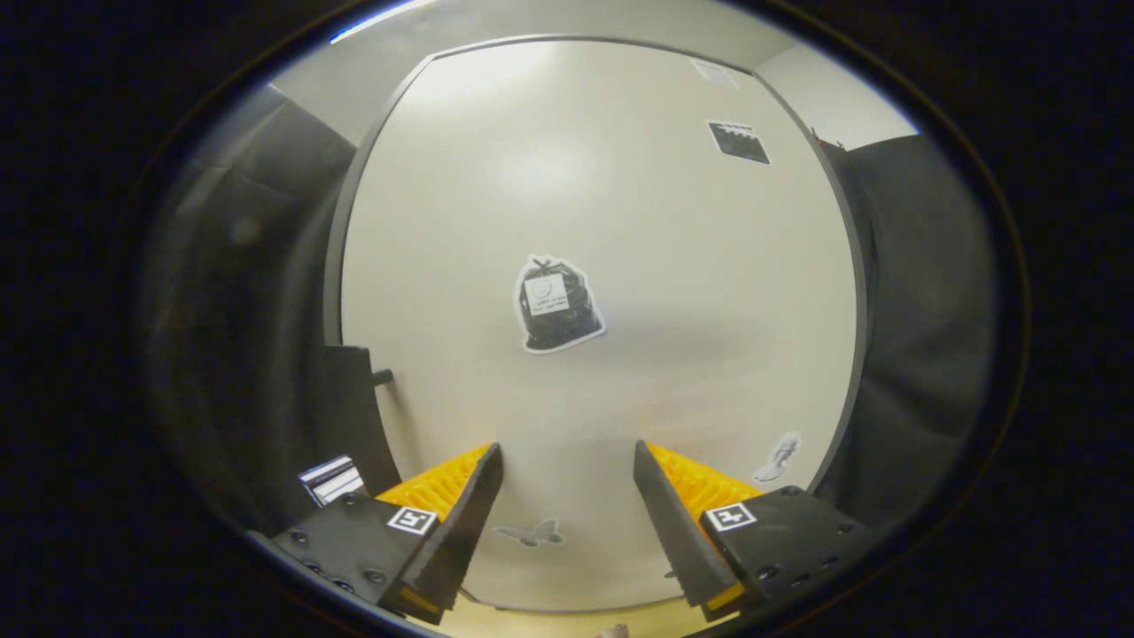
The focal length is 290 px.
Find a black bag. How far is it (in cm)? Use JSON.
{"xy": [564, 324], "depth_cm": 14.0}
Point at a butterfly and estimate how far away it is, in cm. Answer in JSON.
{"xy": [541, 534], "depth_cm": 14.1}
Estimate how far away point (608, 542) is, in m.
0.14
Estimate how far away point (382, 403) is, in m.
0.14
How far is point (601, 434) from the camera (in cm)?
14.1
